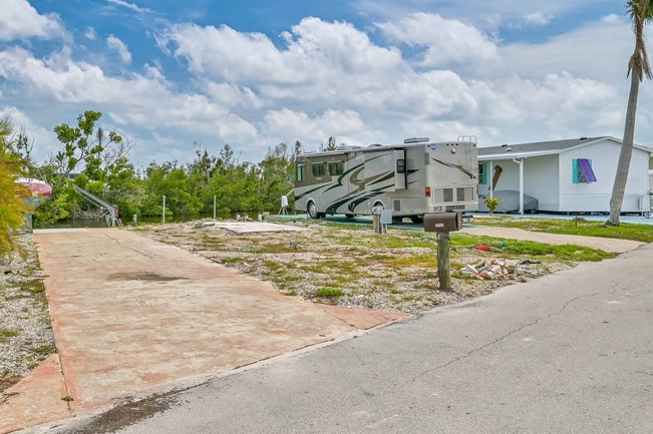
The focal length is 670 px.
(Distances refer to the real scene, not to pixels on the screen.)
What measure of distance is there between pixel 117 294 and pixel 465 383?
558 cm

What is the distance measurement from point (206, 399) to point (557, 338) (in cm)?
386

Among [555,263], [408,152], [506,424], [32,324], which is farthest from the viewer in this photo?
[408,152]

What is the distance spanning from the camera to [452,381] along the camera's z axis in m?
5.49

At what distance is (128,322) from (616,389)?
16.0 ft

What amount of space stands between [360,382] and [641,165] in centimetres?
2943

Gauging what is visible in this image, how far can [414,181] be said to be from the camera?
2241 centimetres

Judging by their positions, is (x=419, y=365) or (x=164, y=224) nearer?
(x=419, y=365)

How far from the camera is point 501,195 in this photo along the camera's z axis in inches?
1284

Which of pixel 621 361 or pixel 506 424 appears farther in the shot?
pixel 621 361

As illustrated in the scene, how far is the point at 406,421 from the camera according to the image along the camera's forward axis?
178 inches

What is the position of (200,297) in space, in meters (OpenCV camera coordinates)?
(-1.74, 1.10, 9.16)

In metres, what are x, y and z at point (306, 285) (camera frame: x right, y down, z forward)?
(-0.32, 1.03, 10.28)

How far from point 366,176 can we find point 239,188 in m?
21.8

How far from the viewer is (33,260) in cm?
1351

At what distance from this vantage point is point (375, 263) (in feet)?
42.9

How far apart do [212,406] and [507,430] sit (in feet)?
6.47

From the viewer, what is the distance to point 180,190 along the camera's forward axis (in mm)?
42199

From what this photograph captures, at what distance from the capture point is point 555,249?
51.5 feet

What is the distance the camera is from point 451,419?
4584mm

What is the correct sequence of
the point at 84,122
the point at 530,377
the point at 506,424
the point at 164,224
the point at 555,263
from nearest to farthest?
the point at 506,424, the point at 530,377, the point at 555,263, the point at 164,224, the point at 84,122

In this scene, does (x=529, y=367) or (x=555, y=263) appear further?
(x=555, y=263)

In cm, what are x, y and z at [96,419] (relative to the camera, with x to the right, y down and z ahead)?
(-155, 136, 445)
